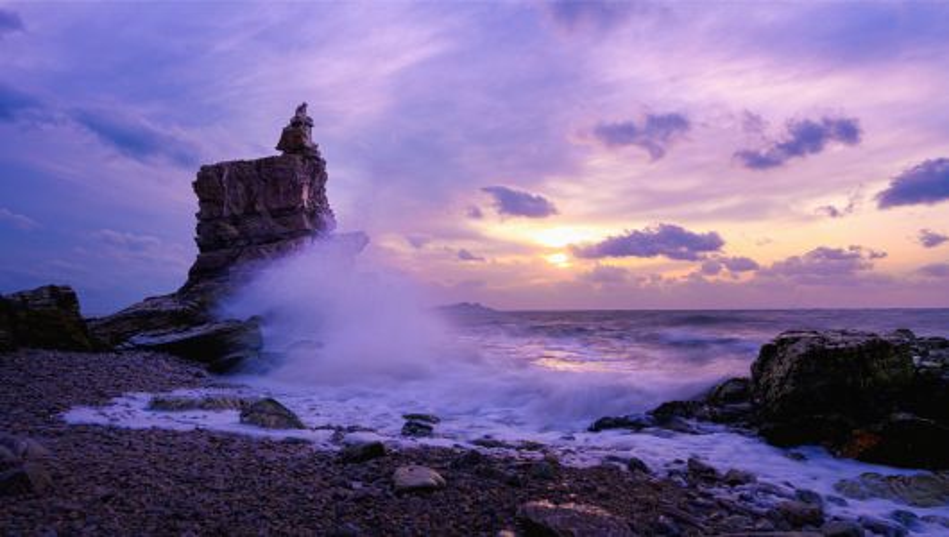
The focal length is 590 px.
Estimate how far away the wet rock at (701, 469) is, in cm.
589.1
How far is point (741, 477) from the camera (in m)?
5.688
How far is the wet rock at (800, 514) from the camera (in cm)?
481.6
